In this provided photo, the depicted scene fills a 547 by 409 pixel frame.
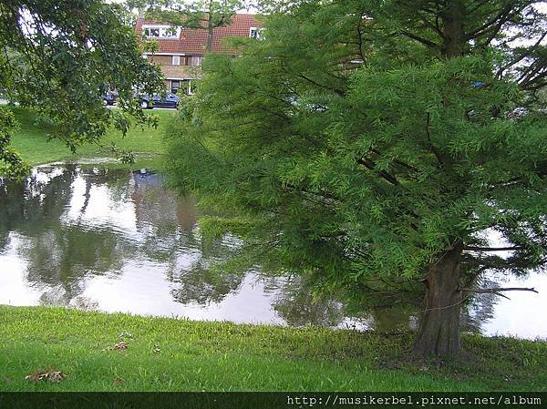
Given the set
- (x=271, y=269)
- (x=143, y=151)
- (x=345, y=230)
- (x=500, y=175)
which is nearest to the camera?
(x=500, y=175)

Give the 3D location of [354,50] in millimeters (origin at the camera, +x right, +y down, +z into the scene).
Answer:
(900, -1718, 6176)

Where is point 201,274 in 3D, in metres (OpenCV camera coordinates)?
(-1.53, 1.50, 11.81)

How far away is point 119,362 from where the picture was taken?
5.22 metres

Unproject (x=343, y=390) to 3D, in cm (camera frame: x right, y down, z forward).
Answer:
(57, 151, 450)

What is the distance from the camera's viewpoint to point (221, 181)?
566cm

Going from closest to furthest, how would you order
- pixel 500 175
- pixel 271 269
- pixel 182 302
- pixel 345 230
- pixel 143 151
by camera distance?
pixel 500 175
pixel 345 230
pixel 271 269
pixel 182 302
pixel 143 151

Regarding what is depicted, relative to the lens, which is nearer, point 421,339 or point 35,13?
point 35,13

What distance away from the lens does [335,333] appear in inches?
314

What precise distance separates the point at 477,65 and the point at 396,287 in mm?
3232

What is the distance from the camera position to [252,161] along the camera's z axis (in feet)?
19.1

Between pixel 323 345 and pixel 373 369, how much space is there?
1346 mm

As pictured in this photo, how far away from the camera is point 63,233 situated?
14422 mm

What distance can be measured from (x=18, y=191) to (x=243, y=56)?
16249 millimetres

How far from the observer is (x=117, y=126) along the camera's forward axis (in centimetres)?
565

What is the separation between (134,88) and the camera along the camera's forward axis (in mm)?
5637

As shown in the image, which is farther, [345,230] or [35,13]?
[345,230]

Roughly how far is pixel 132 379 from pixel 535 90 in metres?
5.36

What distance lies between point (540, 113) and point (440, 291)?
2244mm

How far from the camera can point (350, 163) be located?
472 cm

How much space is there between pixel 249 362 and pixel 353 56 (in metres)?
3.53

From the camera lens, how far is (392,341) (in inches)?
295

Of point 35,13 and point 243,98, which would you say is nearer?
point 35,13
